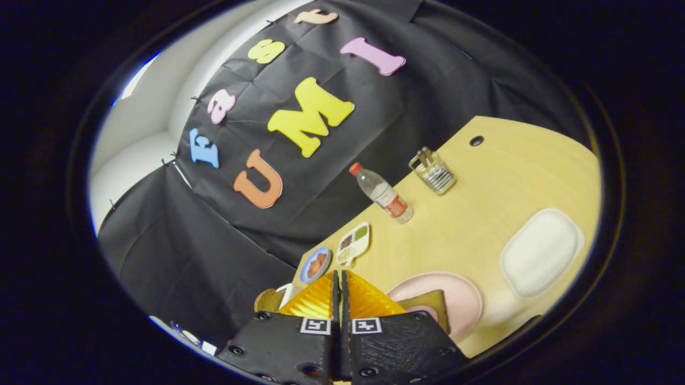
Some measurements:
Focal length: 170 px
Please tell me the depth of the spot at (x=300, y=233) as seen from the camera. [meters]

About 0.984 meters from the camera.

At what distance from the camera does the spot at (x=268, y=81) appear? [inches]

24.9 inches from the camera.

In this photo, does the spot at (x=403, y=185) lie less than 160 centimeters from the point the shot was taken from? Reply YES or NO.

YES

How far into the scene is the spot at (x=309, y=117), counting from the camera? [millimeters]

About 733 millimeters.

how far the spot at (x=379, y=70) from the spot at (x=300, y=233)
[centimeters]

109.8 centimeters or so.

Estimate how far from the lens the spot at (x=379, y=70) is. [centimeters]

That's 57.1 centimeters.

